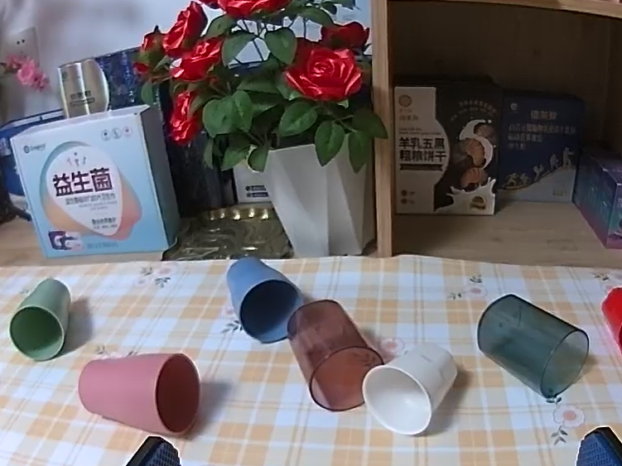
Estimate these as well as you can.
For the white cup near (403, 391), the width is 0.060 m.
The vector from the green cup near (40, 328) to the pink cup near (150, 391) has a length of 0.269 m.
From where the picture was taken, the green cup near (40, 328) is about 0.532 m away.
